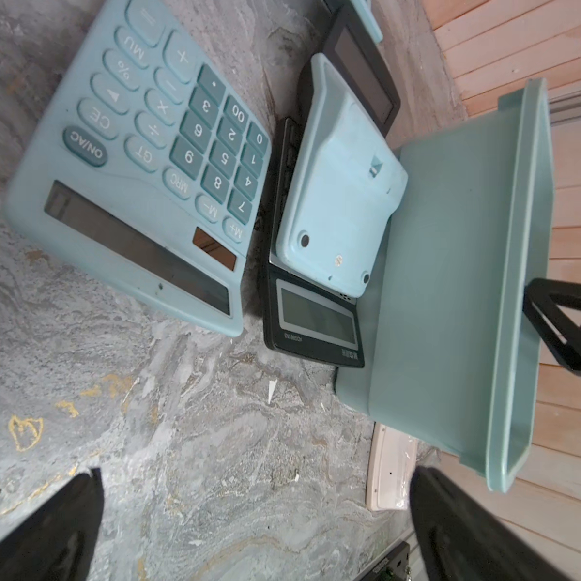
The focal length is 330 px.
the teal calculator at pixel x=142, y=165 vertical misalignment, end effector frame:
up by 71 mm
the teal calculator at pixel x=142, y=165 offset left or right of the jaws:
left by 52 mm
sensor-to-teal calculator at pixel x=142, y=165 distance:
150 mm
